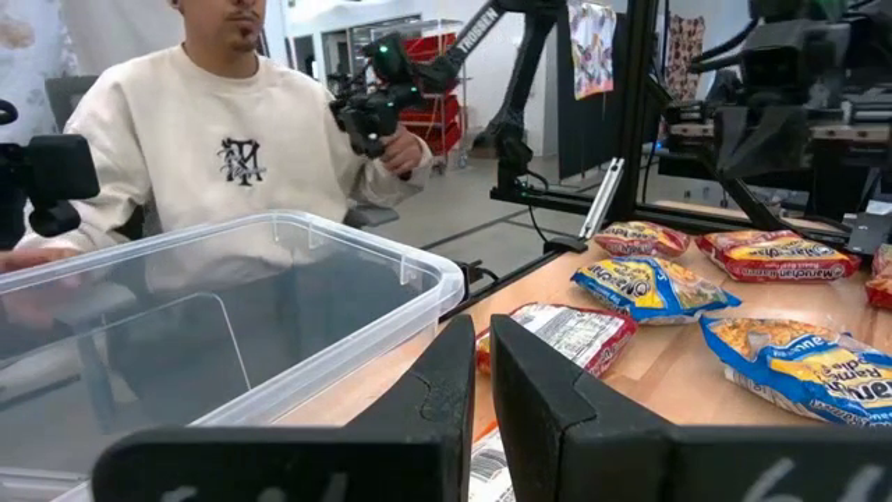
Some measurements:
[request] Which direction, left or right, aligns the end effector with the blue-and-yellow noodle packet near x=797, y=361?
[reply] Should be right.
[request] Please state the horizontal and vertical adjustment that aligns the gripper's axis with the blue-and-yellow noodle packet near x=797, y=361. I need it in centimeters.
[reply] Go 25.2 centimeters to the right and 13.6 centimeters down.
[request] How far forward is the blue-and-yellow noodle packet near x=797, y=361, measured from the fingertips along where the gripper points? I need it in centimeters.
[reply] Something like 18.6 centimeters.
